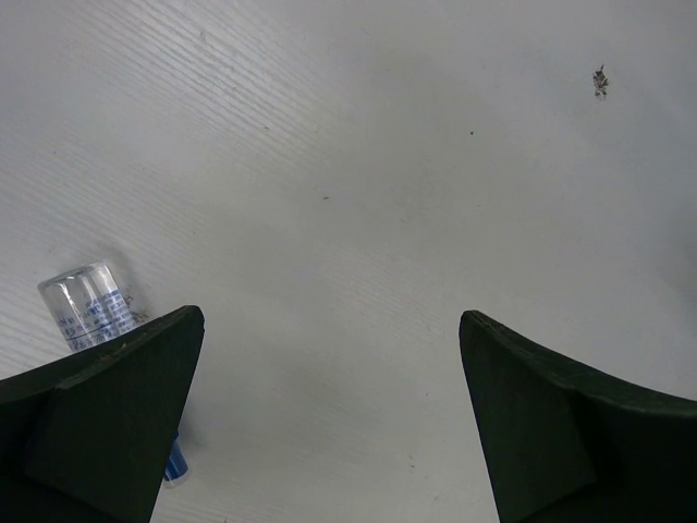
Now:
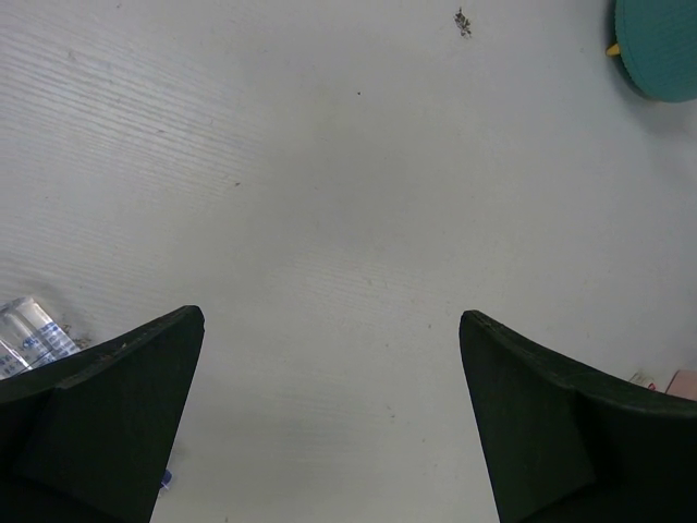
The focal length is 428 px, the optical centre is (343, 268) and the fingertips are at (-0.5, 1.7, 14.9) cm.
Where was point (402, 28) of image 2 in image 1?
[535, 75]
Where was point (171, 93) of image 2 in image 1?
[287, 92]
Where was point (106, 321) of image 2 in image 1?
[164, 301]
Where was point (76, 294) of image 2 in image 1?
[145, 269]
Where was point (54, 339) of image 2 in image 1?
[115, 307]
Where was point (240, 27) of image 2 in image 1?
[371, 41]
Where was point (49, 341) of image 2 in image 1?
[110, 309]
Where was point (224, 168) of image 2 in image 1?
[318, 179]
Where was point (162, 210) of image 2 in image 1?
[247, 207]
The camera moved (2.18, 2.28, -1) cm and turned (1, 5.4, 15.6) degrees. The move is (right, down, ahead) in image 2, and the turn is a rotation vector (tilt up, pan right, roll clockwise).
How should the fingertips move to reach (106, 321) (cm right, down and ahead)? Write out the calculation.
Match in image 1: (164, 301)
Lens distortion: small
Without the rotation = (164, 301) rotated by (-1, -5.4, -15.6) degrees = (132, 365)
Disparity in y = 365 - 321 = 44 px
Pixels from centre = 365 - 268 = 97 px
Depth = (focal length · move down - pixels from centre · move ahead) / disparity = (428 · 2.28 - 97 · (-1)) / 44 = (975.84 - (-97)) / 44 = 1072.84 / 44 = 24.4 cm
Right of the camera ≈ -13.8 cm
Down from the camera ≈ 3.1 cm
From the fingertips = (right, down, depth) - fingertips = (-13.8, 3.1, 24.4) - (-0.5, 1.7, 14.9) = (-13.3, 1.4, 9.5) cm
Between the fingers? no
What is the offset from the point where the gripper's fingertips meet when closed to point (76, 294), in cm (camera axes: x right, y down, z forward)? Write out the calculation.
Match in image 1: (145, 269)
Lens distortion: small
Without the rotation = (145, 269) rotated by (-1, -5.4, -15.6) degrees = (103, 338)
Disparity in y = 338 - 294 = 44 px
Pixels from centre = 338 - 268 = 70 px
Depth = (focal length · move down - pixels from centre · move ahead) / disparity = (428 · 2.28 - 70 · (-1)) / 44 = (975.84 - (-70)) / 44 = 1045.84 / 44 = 23.8 cm
Right of the camera ≈ -15.0 cm
Down from the camera ≈ 1.5 cm
From the fingertips = (right, down, depth) - fingertips = (-15.0, 1.5, 23.8) - (-0.5, 1.7, 14.9) = (-14.5, -0.2, 8.9) cm
Between the fingers? no
